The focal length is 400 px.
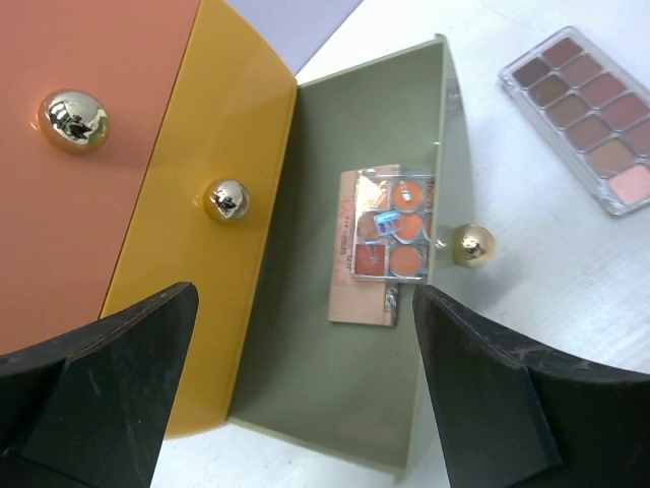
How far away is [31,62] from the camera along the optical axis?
145 mm

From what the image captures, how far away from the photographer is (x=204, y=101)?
200 mm

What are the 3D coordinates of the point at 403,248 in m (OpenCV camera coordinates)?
(0.051, 0.000, 0.237)

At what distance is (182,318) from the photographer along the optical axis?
0.450 feet

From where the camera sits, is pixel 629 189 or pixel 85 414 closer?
pixel 85 414

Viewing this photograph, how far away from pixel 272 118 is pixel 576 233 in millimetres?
189

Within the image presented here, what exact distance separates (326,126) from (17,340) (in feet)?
0.70

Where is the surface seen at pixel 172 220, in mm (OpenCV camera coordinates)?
(-67, -13, 183)

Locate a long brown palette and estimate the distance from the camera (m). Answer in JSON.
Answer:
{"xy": [587, 118], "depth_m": 0.241}

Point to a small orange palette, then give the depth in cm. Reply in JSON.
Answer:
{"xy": [381, 239], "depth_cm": 24.8}

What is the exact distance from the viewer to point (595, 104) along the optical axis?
241 mm

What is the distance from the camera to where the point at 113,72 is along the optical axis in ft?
0.55

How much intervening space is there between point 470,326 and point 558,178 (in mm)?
191

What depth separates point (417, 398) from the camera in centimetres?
16.1

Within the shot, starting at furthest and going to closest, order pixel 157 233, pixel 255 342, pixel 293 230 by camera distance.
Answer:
pixel 293 230
pixel 255 342
pixel 157 233

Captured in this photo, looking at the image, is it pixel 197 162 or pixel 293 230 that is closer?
pixel 197 162

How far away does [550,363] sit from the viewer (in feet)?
0.24

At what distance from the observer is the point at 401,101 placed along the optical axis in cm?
24.6

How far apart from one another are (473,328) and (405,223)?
0.15m
